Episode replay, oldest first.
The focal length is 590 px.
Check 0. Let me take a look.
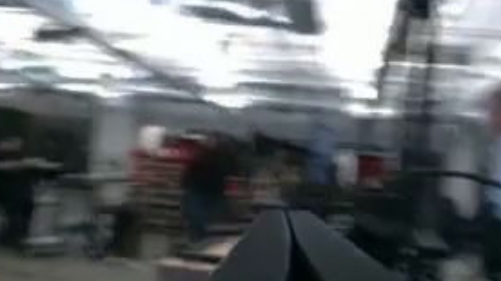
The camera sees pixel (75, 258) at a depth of five hundred nineteen centimetres.
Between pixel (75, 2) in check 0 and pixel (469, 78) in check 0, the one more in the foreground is pixel (469, 78) in check 0.
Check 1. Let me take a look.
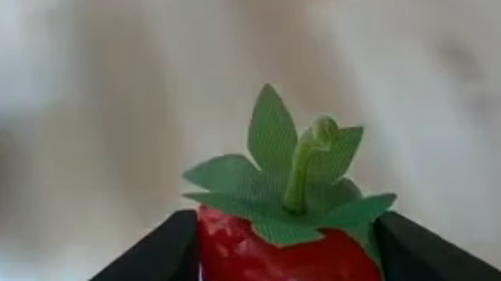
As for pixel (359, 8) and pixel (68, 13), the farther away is pixel (68, 13).
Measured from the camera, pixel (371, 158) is thirty-one centimetres away.
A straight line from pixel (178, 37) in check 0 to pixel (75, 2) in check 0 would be ninety-seven centimetres long.
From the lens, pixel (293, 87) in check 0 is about five hundred twenty-seven centimetres away.
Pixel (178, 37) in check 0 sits five hundred twenty-six centimetres from the camera.
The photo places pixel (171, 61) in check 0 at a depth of five hundred twenty-six centimetres.
